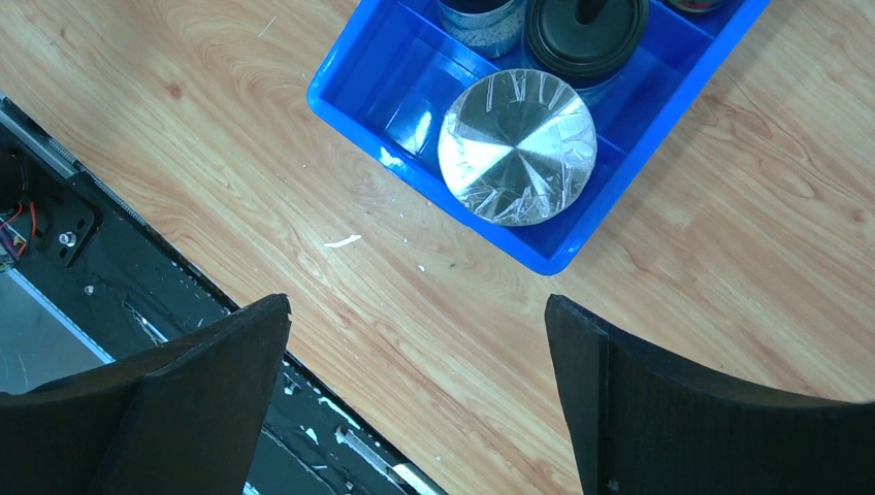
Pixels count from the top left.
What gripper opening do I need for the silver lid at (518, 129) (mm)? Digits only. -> 67
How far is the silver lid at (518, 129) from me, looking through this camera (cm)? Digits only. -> 19.2
